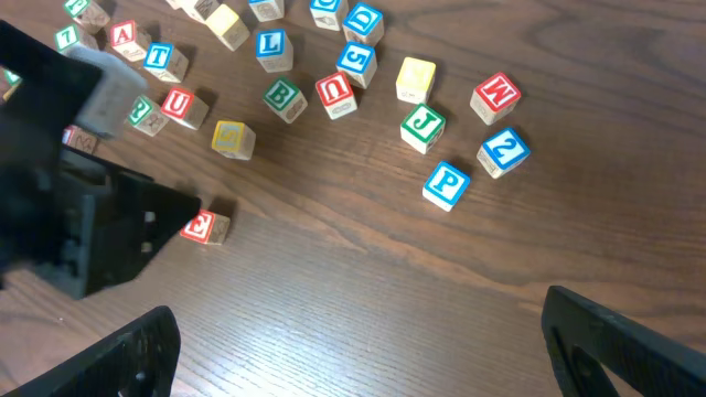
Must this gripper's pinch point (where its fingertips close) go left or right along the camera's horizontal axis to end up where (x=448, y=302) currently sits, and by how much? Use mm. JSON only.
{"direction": "right", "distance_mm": 88}

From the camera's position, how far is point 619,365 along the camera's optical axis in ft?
0.226

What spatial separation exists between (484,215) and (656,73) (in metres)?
0.206

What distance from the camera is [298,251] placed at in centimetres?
35.0

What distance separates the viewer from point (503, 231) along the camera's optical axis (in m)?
0.321

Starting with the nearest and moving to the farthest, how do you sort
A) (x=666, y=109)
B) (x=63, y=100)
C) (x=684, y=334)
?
(x=63, y=100)
(x=684, y=334)
(x=666, y=109)

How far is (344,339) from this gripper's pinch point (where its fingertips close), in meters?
0.249

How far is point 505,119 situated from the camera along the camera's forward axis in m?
0.341

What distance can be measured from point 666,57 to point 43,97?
18.77 inches

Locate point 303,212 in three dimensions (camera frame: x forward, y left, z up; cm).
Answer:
(35.7, 4.5, -1.5)

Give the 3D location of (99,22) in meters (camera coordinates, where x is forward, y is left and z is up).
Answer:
(0.448, 0.316, 0.220)

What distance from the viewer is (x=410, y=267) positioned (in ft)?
1.078

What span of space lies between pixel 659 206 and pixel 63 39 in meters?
0.646

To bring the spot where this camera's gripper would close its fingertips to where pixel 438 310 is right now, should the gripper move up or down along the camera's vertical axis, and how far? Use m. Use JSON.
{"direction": "down", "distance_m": 0.066}

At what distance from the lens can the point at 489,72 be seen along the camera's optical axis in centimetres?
35.4

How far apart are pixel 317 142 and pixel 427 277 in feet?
0.563

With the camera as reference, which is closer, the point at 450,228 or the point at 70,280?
the point at 70,280

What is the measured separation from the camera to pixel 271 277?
0.349 m

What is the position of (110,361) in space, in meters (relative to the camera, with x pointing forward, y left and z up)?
(0.070, 0.047, -0.033)

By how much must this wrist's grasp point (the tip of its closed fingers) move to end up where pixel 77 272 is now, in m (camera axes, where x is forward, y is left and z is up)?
(0.093, 0.144, -0.006)

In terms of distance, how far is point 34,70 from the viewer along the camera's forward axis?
179 mm

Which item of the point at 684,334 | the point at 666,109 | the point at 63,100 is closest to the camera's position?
the point at 63,100

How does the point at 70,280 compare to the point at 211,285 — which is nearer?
the point at 70,280

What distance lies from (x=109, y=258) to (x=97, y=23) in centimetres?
39.8

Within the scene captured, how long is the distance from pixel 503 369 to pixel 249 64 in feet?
1.299

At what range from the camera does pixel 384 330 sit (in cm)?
32.1
